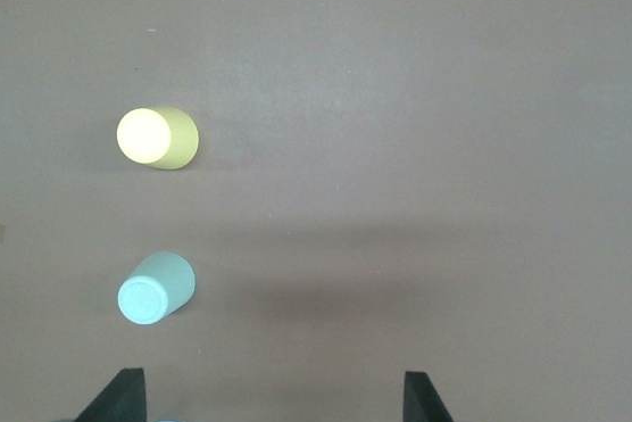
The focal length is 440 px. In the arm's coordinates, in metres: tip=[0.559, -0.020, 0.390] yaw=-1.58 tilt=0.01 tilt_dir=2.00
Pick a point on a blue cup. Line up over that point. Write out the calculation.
Blue cup: pixel (160, 284)
Going straight down, the gripper lands at: (301, 230)
Gap right in the image: about -0.154 m
Gap up in the image: about -0.046 m
Image right, in the arm's axes = (cos(yaw), sin(yaw)) = (cos(-1.58), sin(-1.58)) = (-0.009, -1.000)
Image up, in the arm's axes = (-sin(yaw), cos(yaw)) = (1.000, -0.009)
Move = gap right * image right + gap up * image up = -0.154 * (-0.009, -1.000) + (-0.046) * (1.000, -0.009) = (-0.045, 0.154) m
Target = tip + move = (0.559, -0.020) + (-0.045, 0.154) = (0.514, 0.134) m
Length of the move = sqrt((-0.045)^2 + 0.154^2) = 0.160 m
Lined up to begin with (within 0.02 m)? 0.160 >= 0.02, so no
